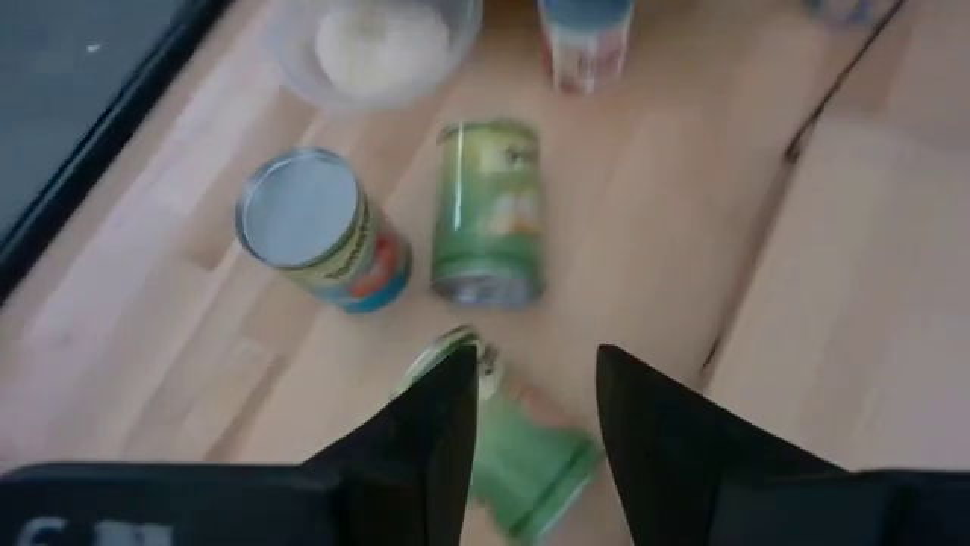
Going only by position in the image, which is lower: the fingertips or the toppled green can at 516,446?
the toppled green can at 516,446

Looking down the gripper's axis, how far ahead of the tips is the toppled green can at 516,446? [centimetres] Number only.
9.3

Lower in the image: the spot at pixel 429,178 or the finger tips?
the finger tips

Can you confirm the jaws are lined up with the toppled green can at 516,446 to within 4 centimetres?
no

